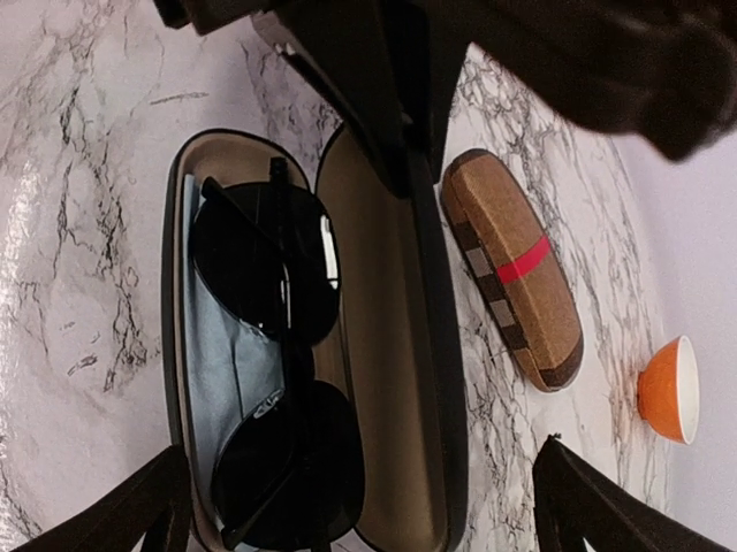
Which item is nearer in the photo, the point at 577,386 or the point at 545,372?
the point at 545,372

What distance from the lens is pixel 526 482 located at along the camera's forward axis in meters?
0.216

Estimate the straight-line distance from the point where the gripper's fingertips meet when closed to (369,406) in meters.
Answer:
0.040

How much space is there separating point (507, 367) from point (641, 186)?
48.8 cm

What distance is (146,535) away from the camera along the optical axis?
0.076 metres

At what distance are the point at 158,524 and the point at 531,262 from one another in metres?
0.206

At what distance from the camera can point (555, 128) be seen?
0.376 m

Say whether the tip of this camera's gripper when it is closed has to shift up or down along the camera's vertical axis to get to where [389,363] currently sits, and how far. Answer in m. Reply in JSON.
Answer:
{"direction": "up", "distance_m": 0.023}

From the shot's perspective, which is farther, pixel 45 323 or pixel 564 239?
pixel 564 239

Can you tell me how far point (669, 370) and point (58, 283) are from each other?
0.458 meters

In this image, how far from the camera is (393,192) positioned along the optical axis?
0.420 feet

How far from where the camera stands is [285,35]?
0.256ft

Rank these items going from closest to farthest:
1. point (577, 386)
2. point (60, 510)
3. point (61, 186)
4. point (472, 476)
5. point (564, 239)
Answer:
point (60, 510), point (61, 186), point (472, 476), point (577, 386), point (564, 239)

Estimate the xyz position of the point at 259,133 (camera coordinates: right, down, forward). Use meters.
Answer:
(-0.048, -0.067, 0.179)

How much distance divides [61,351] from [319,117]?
16.6 centimetres

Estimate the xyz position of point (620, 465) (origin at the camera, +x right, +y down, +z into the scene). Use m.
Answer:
(0.249, 0.183, 0.292)

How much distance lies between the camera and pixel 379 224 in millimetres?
136

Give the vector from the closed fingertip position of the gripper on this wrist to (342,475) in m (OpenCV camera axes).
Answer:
(-0.007, 0.018, 0.032)

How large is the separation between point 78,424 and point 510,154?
1.082 ft

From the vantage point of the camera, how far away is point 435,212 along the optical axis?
114 millimetres

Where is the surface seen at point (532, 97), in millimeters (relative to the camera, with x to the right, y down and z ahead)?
(185, -188, 367)

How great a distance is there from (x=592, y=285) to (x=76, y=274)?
0.379 metres

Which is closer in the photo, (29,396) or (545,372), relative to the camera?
(29,396)

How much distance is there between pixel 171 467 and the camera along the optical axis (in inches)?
3.25

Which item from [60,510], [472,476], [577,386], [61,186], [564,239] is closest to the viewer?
[60,510]

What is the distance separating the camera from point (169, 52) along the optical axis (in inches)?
6.40

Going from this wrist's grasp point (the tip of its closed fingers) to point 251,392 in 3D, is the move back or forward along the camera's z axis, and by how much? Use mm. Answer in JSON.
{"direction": "forward", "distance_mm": 36}
